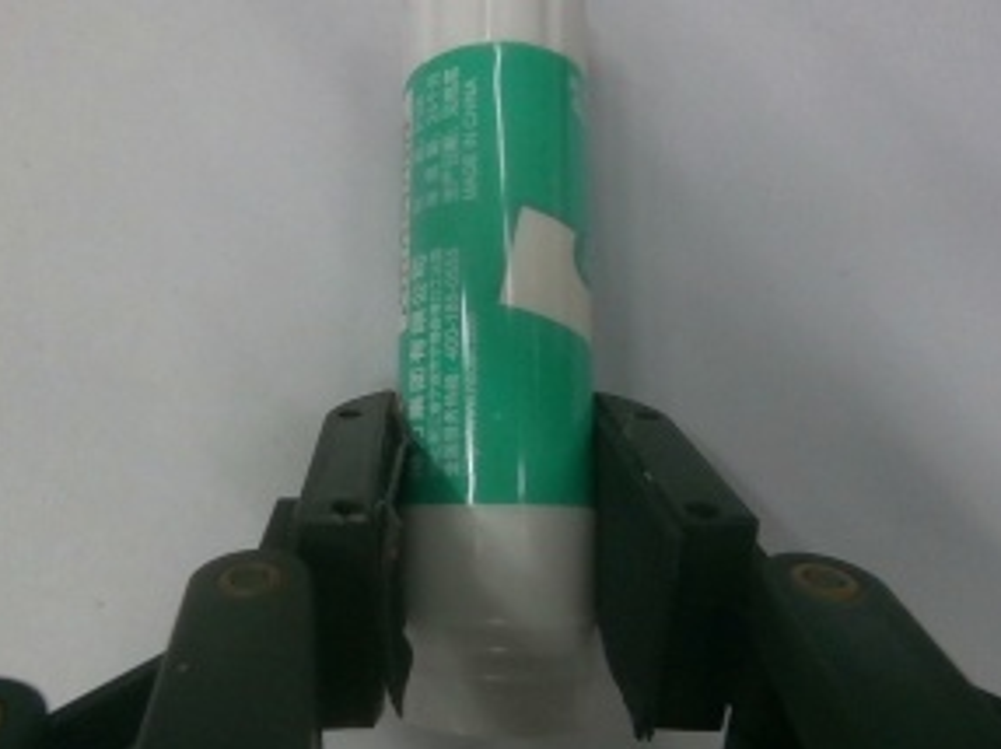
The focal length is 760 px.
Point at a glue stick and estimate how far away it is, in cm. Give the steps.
Pixel: (495, 295)
Endpoints: (400, 367), (589, 367)
Span in pixels = 589 − 400 = 189 px
Real span ≈ 2.2 cm
Distance = focal length × real span ÷ span in pixels = 760 × 2.2 ÷ 189 = 8.8 cm
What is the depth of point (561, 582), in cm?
8.4
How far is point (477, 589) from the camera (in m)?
0.083
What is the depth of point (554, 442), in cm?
8.6
